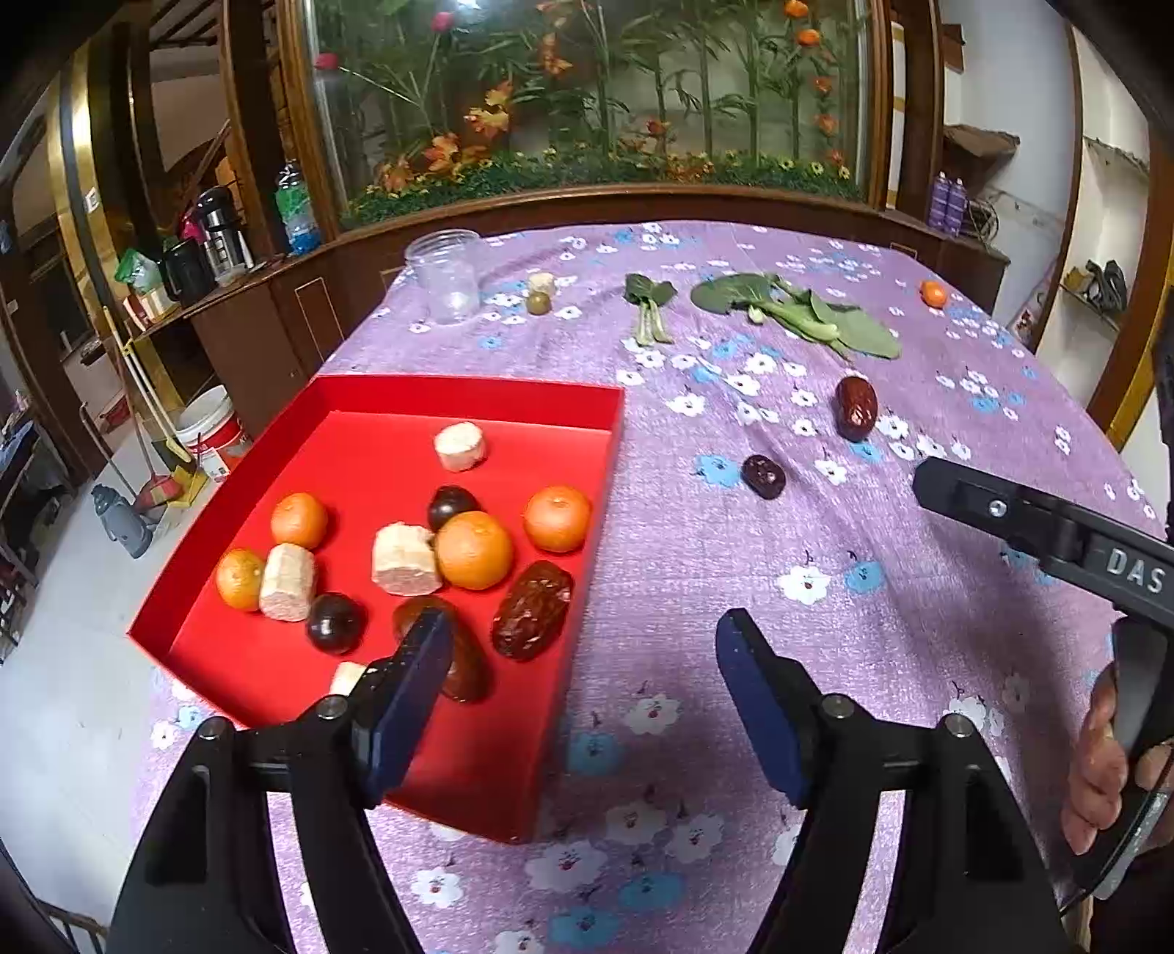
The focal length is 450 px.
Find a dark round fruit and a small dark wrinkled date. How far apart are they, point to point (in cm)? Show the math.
Dark round fruit: pixel (336, 621), depth ≈ 17.0 cm
Small dark wrinkled date: pixel (532, 614), depth ≈ 17.1 cm
Difference in the image plane ≈ 8.9 cm
Depth difference = 17.1 - 17.0 = 0.1 cm
Total distance = √(difference in the image plane² + depth difference²) = √(8.9² + 0.1²) = 8.9 cm
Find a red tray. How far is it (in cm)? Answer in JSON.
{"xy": [352, 442], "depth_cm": 28.3}
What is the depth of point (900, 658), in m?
0.16
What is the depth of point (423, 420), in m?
0.29
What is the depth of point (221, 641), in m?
0.17
